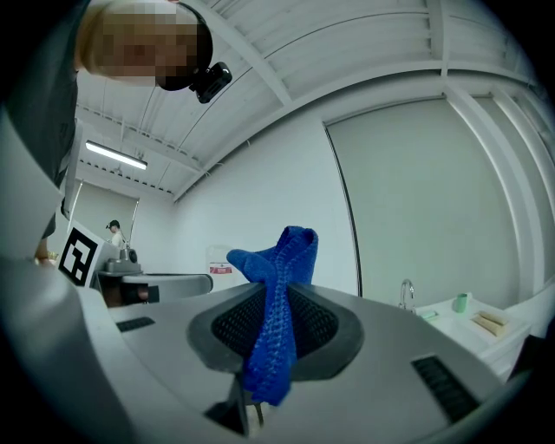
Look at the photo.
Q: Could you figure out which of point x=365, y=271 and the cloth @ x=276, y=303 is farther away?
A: point x=365, y=271
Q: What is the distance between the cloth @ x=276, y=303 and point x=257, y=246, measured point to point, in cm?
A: 115.1 cm
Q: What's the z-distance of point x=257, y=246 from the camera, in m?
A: 1.217 m
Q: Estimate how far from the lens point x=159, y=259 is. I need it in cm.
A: 249.4 cm
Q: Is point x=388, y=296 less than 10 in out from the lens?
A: no
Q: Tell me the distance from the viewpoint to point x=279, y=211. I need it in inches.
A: 45.5 in
